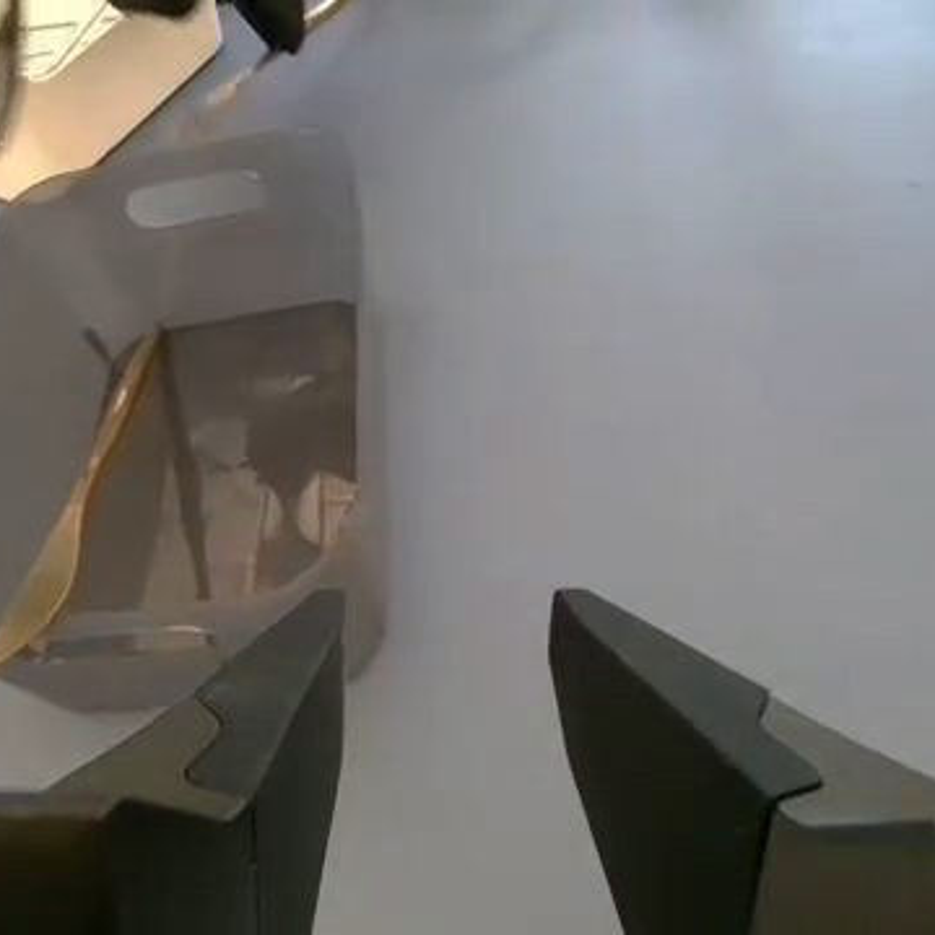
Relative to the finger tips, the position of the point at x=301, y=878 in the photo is lower.
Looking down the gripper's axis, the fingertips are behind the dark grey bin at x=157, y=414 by 24.0 cm.
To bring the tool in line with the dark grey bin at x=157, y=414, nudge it left.
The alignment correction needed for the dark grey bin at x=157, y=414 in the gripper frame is 9.9 cm left and 4.0 cm down.
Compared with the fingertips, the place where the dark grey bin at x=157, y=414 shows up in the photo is higher.
